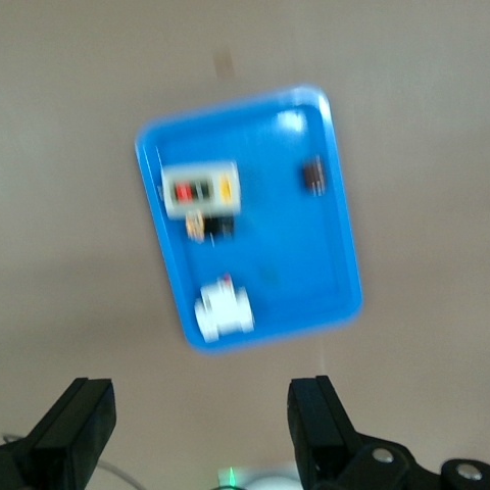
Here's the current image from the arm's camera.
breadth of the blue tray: 260mm.
